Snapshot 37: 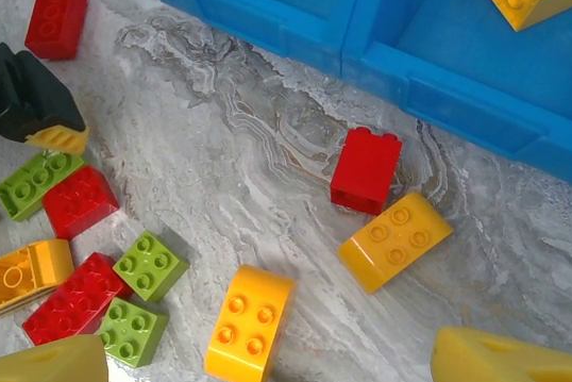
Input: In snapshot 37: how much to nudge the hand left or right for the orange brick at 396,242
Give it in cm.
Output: right 7.3
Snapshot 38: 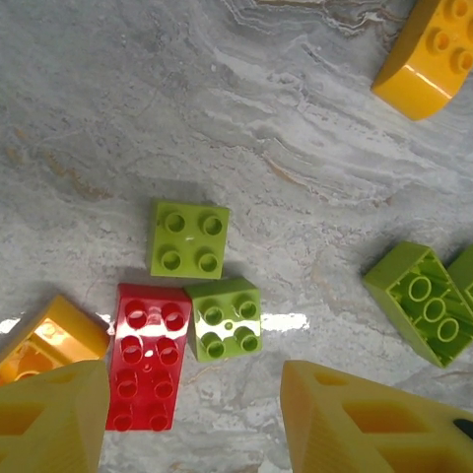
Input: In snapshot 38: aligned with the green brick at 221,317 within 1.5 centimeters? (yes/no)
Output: No.
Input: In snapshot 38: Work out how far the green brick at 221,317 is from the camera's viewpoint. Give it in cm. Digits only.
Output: 16.9
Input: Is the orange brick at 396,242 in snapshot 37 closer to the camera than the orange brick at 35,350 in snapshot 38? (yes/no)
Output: No.
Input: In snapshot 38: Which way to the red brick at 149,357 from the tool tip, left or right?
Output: left
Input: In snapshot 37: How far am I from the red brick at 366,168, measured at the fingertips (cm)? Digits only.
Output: 16.1
